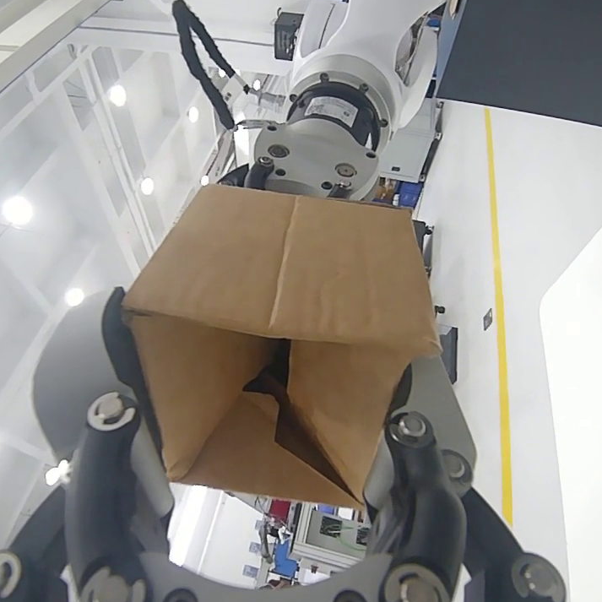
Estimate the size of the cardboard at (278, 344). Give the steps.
Physical size ≈ 11.2 cm
Edges: (260, 493), (297, 197)
Size in the image = √((297 − 260)² + (493 − 197)²) = 298 px
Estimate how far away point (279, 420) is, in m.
0.181
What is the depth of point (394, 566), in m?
0.069
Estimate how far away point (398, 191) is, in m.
5.394
